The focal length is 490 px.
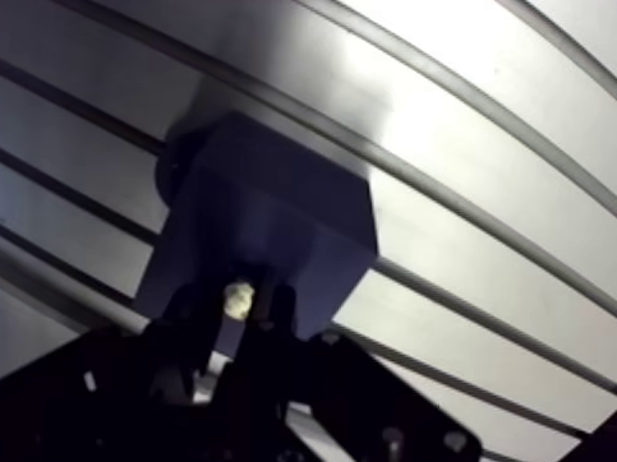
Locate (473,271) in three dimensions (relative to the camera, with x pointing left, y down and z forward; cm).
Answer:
(-9.0, 2.2, 25.6)

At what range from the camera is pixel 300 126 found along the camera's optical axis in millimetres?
227

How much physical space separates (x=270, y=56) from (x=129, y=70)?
70 mm

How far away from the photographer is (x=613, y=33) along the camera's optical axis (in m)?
0.193

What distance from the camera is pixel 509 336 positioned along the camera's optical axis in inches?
11.03

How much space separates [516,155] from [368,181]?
0.076m

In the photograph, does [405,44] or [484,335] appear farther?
[484,335]

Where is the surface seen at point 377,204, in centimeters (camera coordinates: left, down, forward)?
(-3.4, -1.3, 24.2)

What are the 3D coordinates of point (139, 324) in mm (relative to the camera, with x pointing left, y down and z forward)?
(105, 58, 289)

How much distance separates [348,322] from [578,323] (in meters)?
0.146

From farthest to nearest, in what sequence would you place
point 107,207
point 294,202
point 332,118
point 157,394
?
point 107,207 > point 332,118 > point 294,202 > point 157,394

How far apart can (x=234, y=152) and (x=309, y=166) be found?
40 millimetres

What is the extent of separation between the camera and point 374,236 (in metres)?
0.184

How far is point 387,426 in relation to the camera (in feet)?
0.321

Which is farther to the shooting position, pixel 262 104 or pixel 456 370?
pixel 456 370

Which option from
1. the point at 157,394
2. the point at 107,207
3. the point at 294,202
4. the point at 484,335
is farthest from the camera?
the point at 484,335

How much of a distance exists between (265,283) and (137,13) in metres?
0.142

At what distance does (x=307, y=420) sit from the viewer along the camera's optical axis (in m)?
0.314

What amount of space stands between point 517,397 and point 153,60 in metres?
0.303

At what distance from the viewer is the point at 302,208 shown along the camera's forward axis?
0.169m

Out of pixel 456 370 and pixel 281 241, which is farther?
pixel 456 370

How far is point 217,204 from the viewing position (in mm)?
166

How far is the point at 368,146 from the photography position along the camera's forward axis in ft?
0.769
